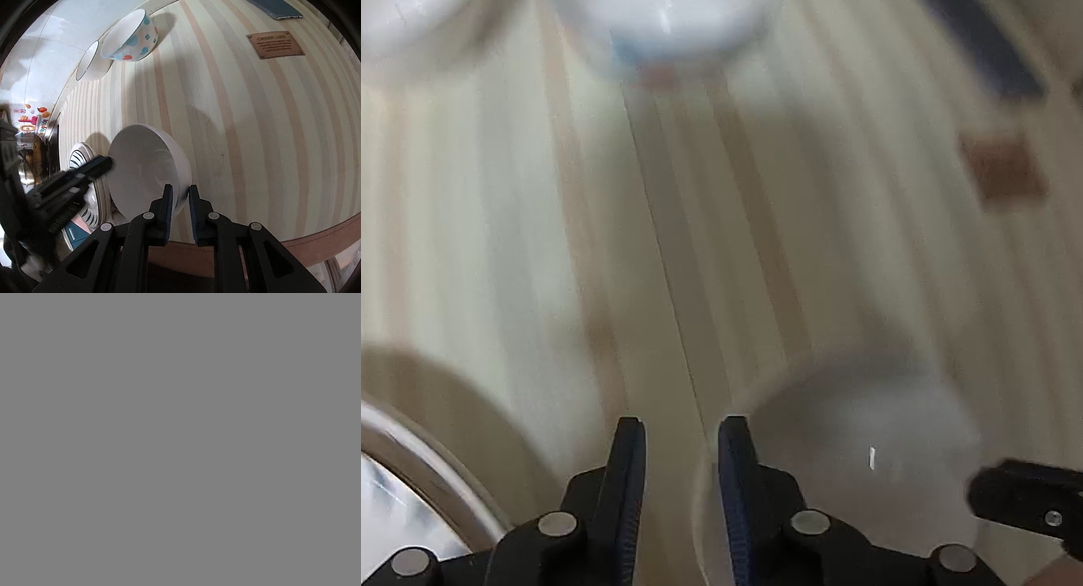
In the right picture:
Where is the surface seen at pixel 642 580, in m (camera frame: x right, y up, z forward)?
(-0.033, -0.130, 0.189)

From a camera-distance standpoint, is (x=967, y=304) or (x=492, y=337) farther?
(x=967, y=304)

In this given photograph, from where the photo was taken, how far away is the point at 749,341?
22.7 cm

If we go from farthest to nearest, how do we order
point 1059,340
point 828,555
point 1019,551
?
1. point 1059,340
2. point 1019,551
3. point 828,555

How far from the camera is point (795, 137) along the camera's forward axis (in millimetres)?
262

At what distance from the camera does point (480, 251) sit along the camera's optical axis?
213mm

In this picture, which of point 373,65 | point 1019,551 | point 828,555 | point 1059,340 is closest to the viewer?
point 828,555

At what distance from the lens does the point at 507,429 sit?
0.642 feet

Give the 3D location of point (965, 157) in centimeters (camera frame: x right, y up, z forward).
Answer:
(16.4, 9.0, 28.6)

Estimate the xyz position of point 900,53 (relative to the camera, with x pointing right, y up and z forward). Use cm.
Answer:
(13.1, 17.0, 30.0)

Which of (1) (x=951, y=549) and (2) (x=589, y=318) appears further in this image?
(2) (x=589, y=318)

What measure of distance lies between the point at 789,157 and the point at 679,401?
0.464 ft

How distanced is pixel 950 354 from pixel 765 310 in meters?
0.11

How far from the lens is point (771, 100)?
0.27 metres

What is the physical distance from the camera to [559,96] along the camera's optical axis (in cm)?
24.2

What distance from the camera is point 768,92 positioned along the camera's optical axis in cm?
26.7

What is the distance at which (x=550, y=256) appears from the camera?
0.22m

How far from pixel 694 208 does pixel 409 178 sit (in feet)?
0.51

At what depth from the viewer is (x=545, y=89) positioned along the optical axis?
0.24 m

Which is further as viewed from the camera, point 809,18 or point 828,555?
point 809,18

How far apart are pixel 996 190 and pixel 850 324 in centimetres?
15.6

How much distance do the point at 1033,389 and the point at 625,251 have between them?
0.26 m

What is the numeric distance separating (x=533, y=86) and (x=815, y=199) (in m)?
0.17
